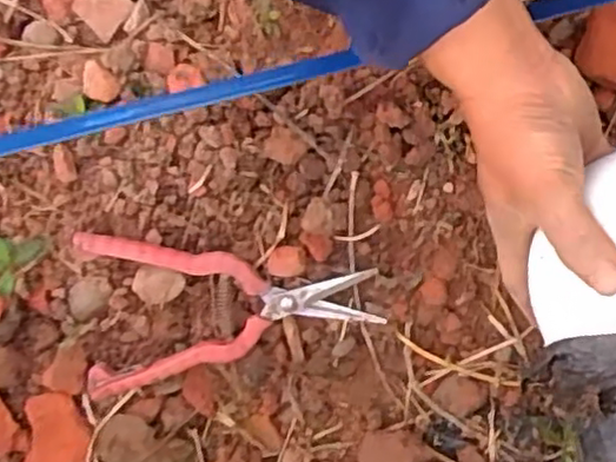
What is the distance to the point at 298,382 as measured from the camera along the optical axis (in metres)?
0.509

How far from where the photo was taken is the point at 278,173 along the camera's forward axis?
0.499 meters

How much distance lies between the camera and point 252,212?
0.498 meters

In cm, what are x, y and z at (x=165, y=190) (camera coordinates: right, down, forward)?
(-8.6, -2.7, 49.4)

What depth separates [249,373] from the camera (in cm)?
50.8

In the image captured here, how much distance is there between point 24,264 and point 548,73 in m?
0.340

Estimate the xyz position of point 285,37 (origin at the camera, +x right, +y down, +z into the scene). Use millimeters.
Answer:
(-13, -132, 508)

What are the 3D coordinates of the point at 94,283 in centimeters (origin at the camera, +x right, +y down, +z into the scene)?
(-12.9, 3.1, 50.3)

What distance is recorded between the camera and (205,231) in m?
0.498

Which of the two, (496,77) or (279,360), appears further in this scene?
(279,360)

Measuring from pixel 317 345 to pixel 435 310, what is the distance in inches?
3.17

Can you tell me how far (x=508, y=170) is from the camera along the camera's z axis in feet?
1.127

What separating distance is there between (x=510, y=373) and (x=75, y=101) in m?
0.321

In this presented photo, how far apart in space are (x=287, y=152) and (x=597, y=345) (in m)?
0.229

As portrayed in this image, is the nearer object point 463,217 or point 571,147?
point 571,147

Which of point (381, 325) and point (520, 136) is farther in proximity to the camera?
point (381, 325)

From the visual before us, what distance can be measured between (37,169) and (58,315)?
9.4cm

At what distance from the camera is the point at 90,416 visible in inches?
20.15

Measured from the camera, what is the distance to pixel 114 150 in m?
0.494

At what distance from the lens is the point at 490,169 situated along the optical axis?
356mm

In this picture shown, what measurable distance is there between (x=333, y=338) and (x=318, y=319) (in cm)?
1.7
